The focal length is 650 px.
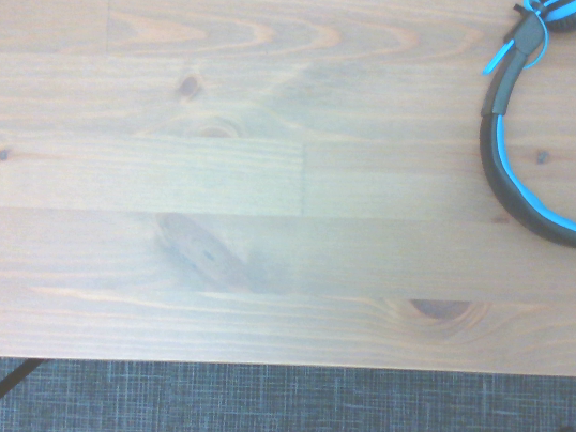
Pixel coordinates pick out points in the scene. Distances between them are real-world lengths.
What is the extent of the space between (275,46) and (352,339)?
0.178 m

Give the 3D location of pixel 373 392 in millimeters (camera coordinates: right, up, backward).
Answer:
(143, -298, -1092)

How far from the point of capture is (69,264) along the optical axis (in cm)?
37.8

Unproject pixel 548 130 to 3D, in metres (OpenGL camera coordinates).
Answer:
(0.151, 0.049, -0.379)

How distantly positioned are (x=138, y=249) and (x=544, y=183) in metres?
0.238

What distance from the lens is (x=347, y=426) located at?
1091 mm

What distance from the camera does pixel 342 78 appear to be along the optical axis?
0.382 metres

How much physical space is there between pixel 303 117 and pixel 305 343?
5.21 inches

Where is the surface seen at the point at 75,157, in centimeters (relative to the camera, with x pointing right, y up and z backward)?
(-12.4, 3.4, -38.1)

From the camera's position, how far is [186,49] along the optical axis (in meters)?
0.384

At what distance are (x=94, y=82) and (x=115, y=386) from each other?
81.7 centimetres

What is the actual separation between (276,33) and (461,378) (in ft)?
2.812

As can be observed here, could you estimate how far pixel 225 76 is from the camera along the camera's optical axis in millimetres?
383

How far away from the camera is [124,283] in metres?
0.377

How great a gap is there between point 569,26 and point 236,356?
264 millimetres

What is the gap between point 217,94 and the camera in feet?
1.255

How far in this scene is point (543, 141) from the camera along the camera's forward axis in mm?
379

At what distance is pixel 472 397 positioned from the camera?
3.589 ft
